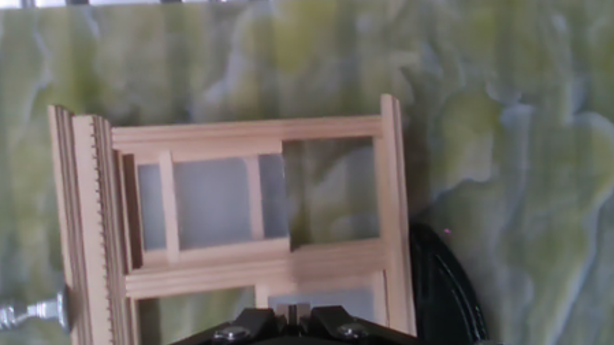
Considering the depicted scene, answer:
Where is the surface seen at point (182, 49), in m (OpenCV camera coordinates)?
(-0.056, -0.055, 0.277)

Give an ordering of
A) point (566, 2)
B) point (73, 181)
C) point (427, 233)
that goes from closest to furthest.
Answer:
point (73, 181) < point (427, 233) < point (566, 2)

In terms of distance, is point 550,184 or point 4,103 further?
point 550,184

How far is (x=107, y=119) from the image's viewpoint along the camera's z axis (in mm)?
274

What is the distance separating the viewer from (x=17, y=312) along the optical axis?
0.832ft

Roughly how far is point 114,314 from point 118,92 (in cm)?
9.6

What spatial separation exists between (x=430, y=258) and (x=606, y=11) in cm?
15.9

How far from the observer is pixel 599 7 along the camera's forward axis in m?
0.314

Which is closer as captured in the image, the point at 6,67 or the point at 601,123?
the point at 6,67

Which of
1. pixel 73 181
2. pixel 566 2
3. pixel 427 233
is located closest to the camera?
pixel 73 181

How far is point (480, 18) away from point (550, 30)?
0.038 metres

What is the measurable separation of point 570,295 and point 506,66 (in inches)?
4.89

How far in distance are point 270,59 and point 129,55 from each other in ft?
0.207

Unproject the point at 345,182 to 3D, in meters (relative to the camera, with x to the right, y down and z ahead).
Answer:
(0.019, 0.005, 0.299)

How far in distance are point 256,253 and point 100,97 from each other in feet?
0.321

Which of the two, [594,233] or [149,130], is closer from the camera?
[149,130]

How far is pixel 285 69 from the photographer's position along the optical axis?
0.942 ft

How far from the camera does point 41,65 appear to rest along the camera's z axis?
267mm

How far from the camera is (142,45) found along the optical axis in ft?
0.899

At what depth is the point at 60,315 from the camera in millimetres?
251

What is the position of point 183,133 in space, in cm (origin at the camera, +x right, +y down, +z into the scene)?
(-5.3, -1.7, 26.5)

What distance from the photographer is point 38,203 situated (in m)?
0.273

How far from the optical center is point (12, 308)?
253 millimetres
